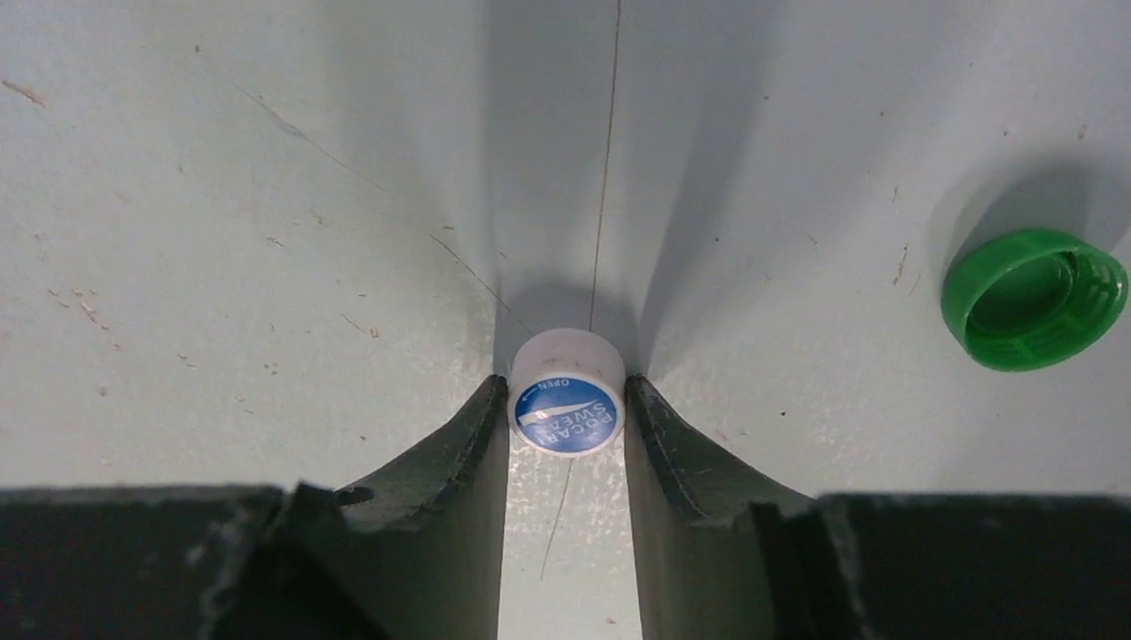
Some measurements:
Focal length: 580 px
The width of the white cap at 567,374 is 1.0 inches.
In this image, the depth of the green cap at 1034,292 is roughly 4.9 inches.
